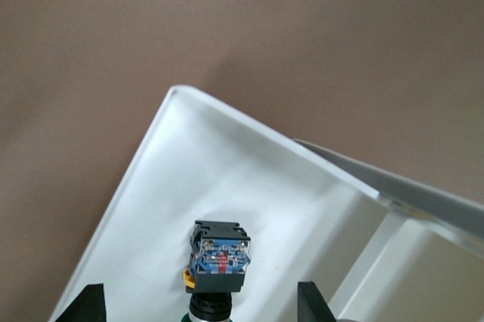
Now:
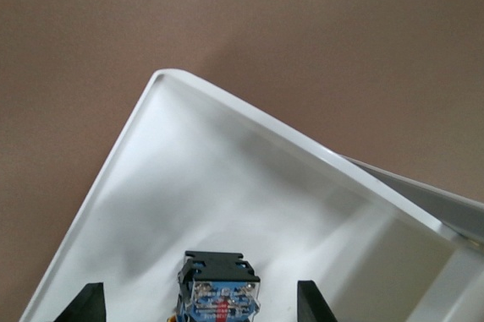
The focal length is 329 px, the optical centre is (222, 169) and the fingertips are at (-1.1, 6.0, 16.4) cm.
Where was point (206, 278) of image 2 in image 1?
[210, 236]
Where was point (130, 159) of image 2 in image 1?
[152, 155]
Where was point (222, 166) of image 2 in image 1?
[222, 155]
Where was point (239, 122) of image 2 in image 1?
[233, 122]
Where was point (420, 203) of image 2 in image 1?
[363, 179]
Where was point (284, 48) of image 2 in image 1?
[274, 59]
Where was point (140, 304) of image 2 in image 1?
[162, 261]
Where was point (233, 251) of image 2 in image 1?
[232, 221]
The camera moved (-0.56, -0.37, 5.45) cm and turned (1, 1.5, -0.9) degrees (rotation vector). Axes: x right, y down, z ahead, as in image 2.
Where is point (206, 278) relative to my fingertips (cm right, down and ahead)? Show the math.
In image 1: (210, 236)
Lens distortion: small
Without the rotation = (210, 236) rotated by (-1, -1.5, 0.9) degrees = (200, 242)
Disparity in y = 242 - 278 = -36 px
Pixels from centre = 242 - 169 = 73 px
Depth = (focal length × move down - pixels from centre × move ahead) / disparity = (329 × (-0.37) - 73 × 5.45) / (-36) = (-121.73 - 397.85) / (-36) = -519.58 / (-36) = 14.4 cm
Right of the camera = (x - centre x) × depth / focal length = (206 - 222) × 14.4 / 329 = -0.7 cm
Down from the camera = (y - centre y) × depth / focal length = (278 - 169) × 14.4 / 329 = 4.8 cm
From the fingertips = (right, down, depth) - fingertips = (-0.7, 4.8, 14.4) - (-1.1, 6.0, 16.4) = (0.4, -1.2, -2.0) cm
Between the fingers? maybe
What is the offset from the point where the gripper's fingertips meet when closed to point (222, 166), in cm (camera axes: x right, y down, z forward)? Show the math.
In image 1: (222, 155)
Lens distortion: small
Without the rotation = (222, 155) rotated by (-1, -1.5, 0.9) degrees = (214, 161)
Disparity in x = 214 - 222 = -8 px, too small to triangulate
Estimated depth ≈ 16.4 cm
Right of the camera = (x - centre x) × depth / focal length = (222 - 222) × 16.4 / 329 = 0.0 cm
Down from the camera = (y - centre y) × depth / focal length = (166 - 169) × 16.4 / 329 = -0.1 cm
From the fingertips = (right, down, depth) - fingertips = (0.0, -0.1, 16.4) - (-1.1, 6.0, 16.4) = (1.1, -6.1, 0.0) cm
Between the fingers? no
